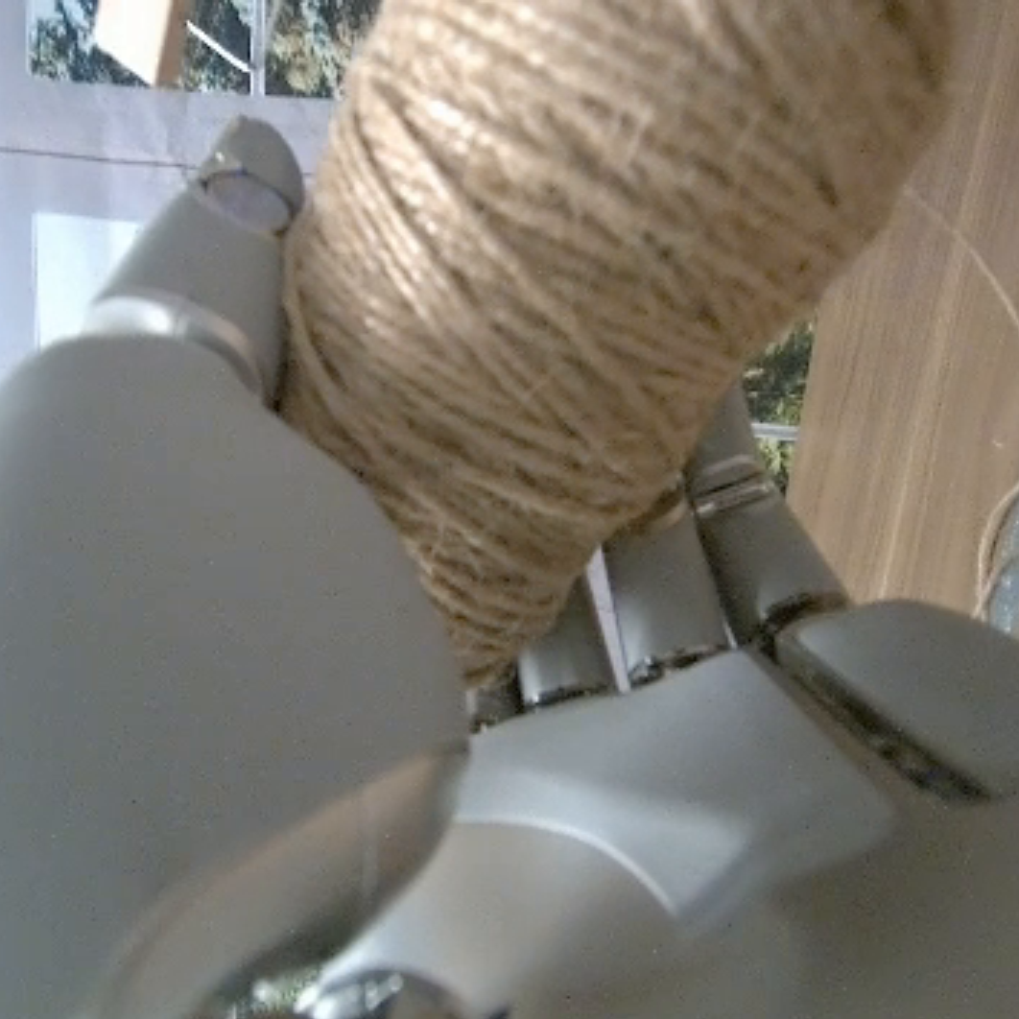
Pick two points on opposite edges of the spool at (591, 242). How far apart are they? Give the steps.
Physical span ≈ 5.6 cm
Endpoints: (357, 50), (742, 366)
Span in the image = √((742 - 357)² + (366 - 50)²) = 498 px
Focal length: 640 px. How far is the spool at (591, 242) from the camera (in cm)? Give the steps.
Depth = focal length × physical span / span in the image = 640 × 5.6 / 498 = 7.2 cm
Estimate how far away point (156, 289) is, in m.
0.074
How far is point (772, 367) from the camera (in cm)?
54.0
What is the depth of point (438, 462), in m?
0.078
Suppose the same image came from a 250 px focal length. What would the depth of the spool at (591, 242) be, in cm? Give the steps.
Depth = focal length × physical span / span in the image = 250 × 5.6 / 498 = 2.8 cm
